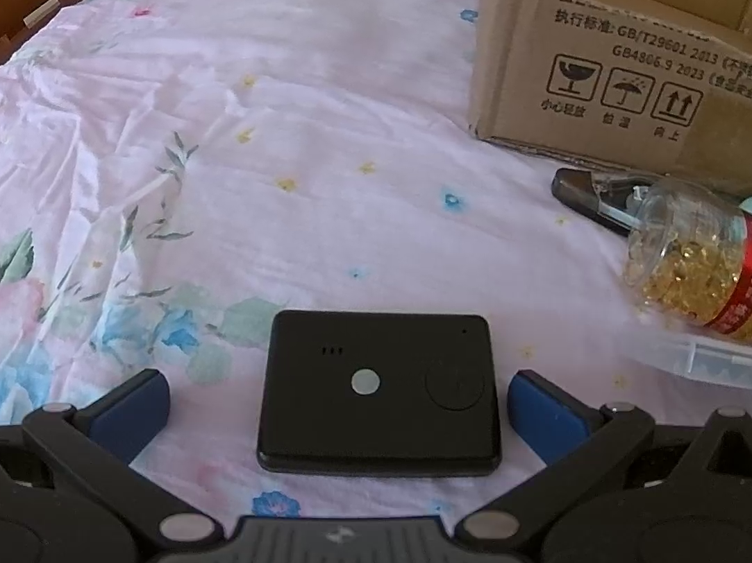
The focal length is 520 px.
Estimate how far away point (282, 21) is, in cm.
28.0
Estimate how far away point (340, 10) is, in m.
0.291
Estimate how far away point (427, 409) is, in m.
0.135
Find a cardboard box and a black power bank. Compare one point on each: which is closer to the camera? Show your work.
Cardboard box: at (624, 48), depth ≈ 16.2 cm
Black power bank: at (362, 392), depth ≈ 13.8 cm
Compare the depths: 13.8 < 16.2
Closer to the camera: black power bank
